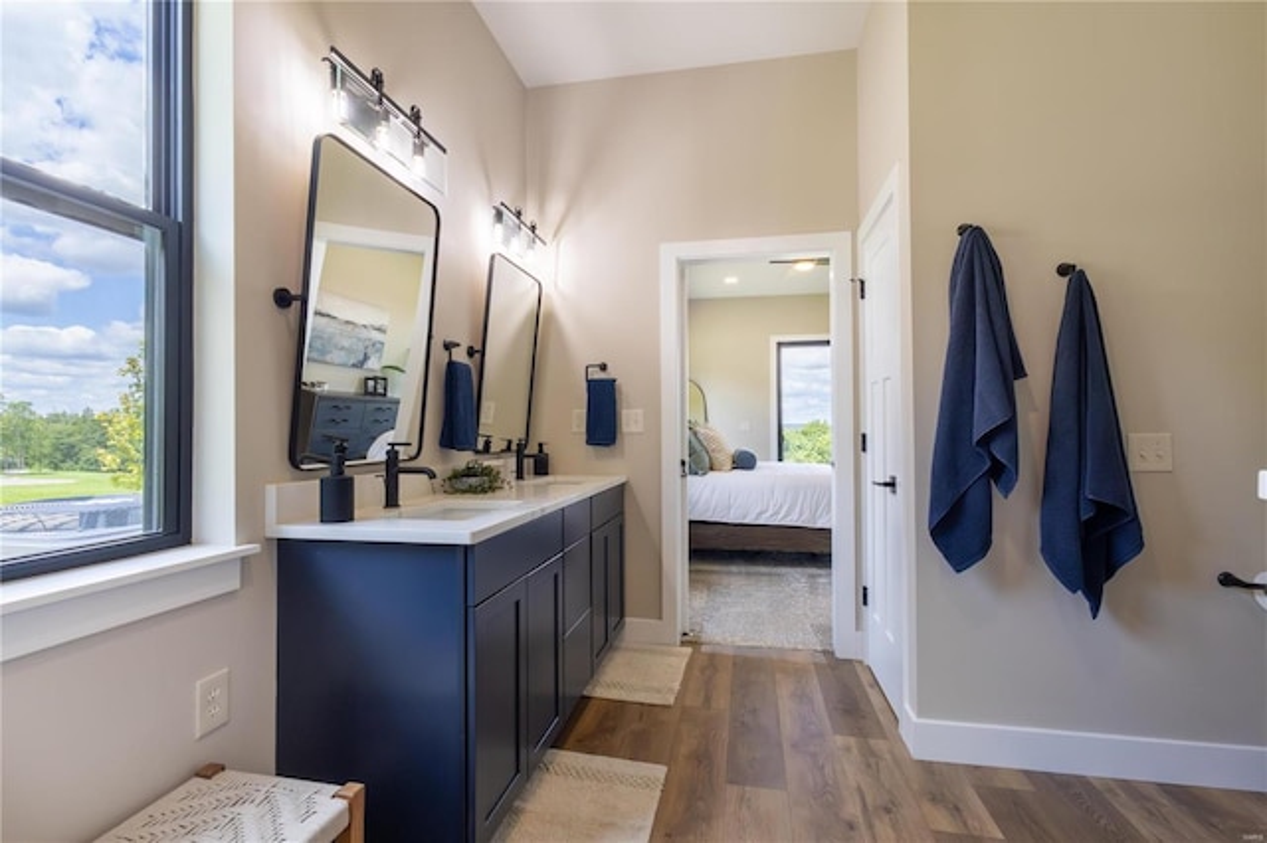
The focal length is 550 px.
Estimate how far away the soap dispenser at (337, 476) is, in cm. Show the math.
Endpoints: (337, 440), (336, 523)
True span ≈ 22.4 cm
Span in pixels = √((337 − 336)² + (523 − 440)²) = 83 px
Distance = focal length × true span / span in pixels = 550 × 22.4 / 83 = 148.4 cm
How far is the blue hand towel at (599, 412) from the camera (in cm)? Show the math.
Endpoints: (601, 376), (601, 447)
True span ≈ 38.0 cm
Span in pixels = 447 − 376 = 71 px
Distance = focal length × true span / span in pixels = 550 × 38.0 / 71 = 294.4 cm
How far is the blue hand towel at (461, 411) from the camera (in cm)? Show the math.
Endpoints: (464, 361), (457, 450)
True span ≈ 37.6 cm
Span in pixels = √((464 − 457)² + (450 − 361)²) = 89 px
Distance = focal length × true span / span in pixels = 550 × 37.6 / 89 = 232.4 cm
